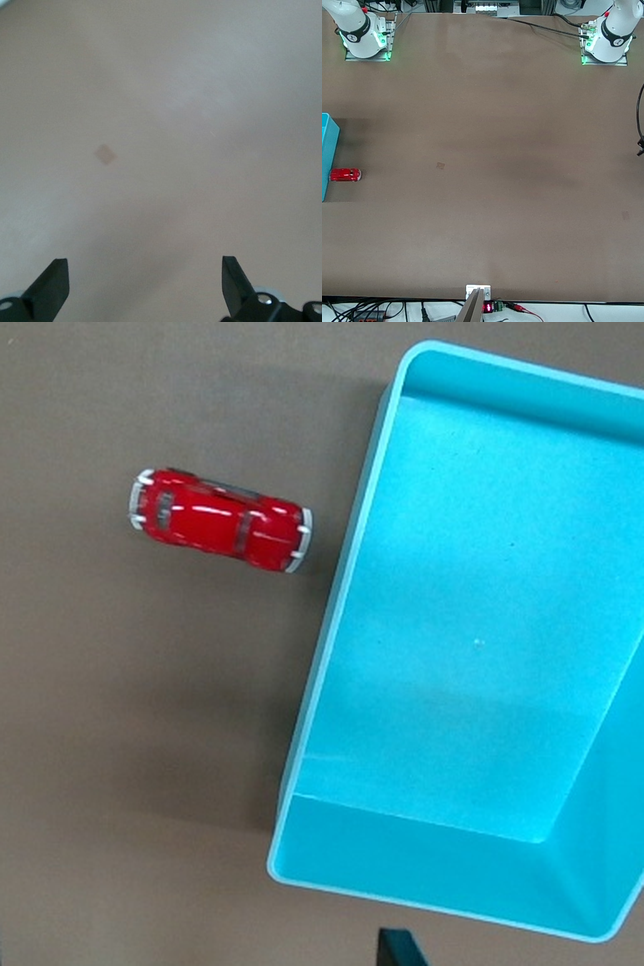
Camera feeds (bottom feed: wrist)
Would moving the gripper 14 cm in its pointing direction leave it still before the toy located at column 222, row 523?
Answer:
Yes.
